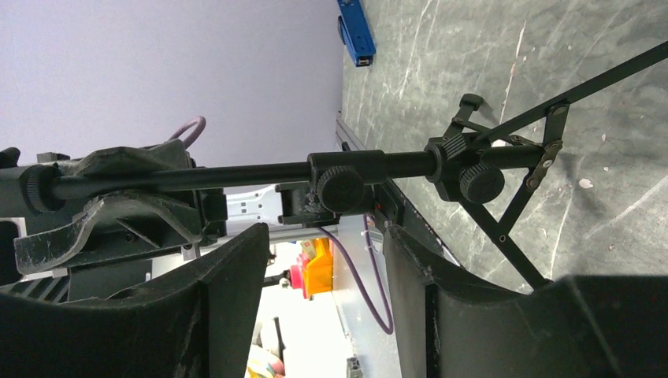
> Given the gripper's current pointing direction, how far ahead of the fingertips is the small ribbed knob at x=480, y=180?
3 cm.
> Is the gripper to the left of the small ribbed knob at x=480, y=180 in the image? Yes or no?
Yes.
